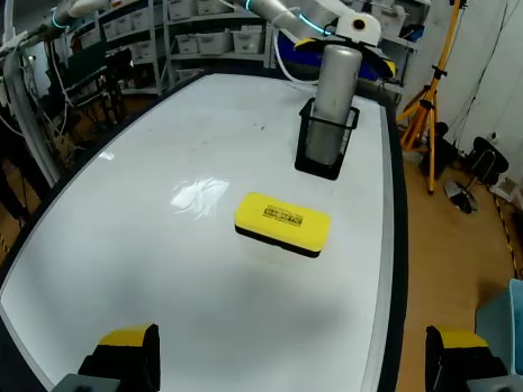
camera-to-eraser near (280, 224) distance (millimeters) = 272
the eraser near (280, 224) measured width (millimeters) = 52
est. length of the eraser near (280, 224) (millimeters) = 111
